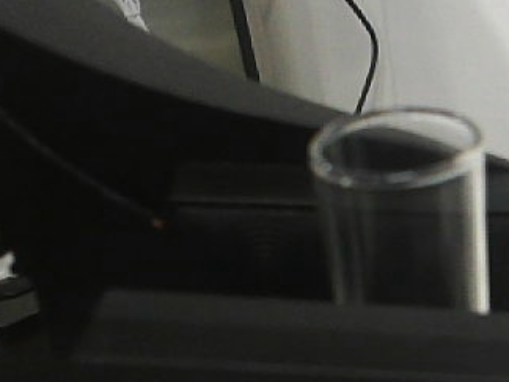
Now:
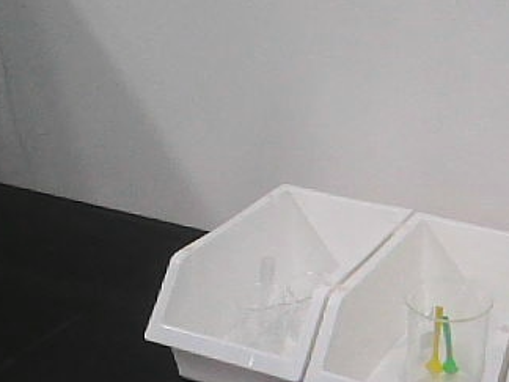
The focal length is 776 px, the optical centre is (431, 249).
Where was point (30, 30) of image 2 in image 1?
[423, 28]
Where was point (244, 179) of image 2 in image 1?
out of view
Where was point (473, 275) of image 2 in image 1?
out of view
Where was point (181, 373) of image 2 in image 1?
out of view
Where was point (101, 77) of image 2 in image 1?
[495, 73]
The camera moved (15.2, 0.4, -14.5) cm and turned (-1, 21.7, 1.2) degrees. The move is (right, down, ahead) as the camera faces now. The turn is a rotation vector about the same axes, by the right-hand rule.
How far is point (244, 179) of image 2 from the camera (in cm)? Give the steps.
Match in image 1: out of view, so can't triangulate
Estimated depth ≈ 94.9 cm
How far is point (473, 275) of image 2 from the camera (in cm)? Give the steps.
Match in image 1: out of view, so can't triangulate
Estimated depth ≈ 79.8 cm
